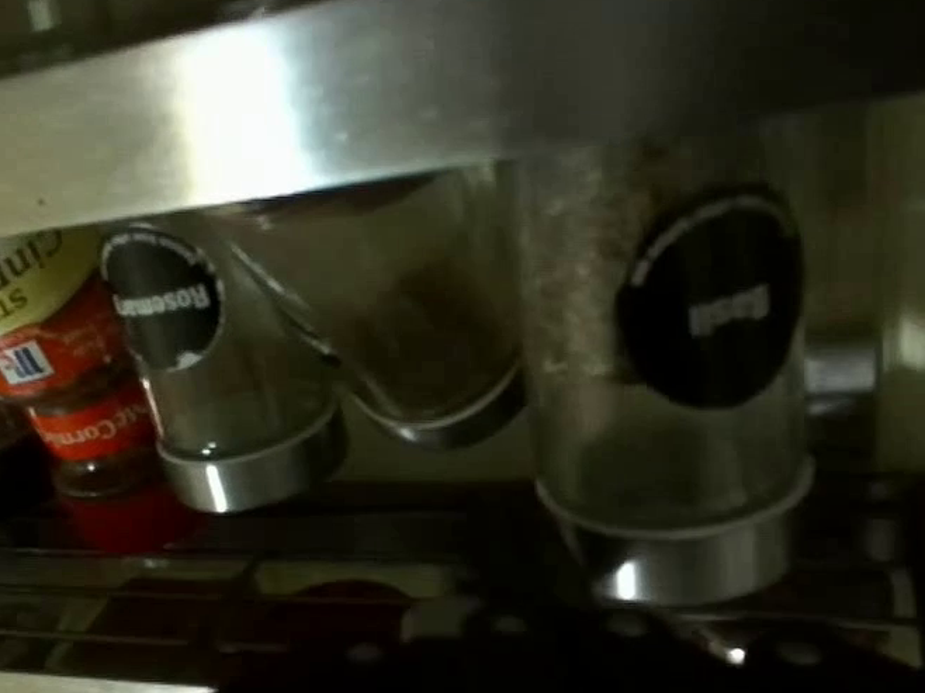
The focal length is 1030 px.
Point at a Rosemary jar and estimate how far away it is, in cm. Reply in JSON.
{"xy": [239, 366], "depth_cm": 21.4}
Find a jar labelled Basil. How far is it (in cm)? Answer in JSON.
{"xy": [675, 338], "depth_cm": 14.9}
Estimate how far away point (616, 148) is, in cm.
14.1
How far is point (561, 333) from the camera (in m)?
0.159
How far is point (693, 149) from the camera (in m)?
0.138
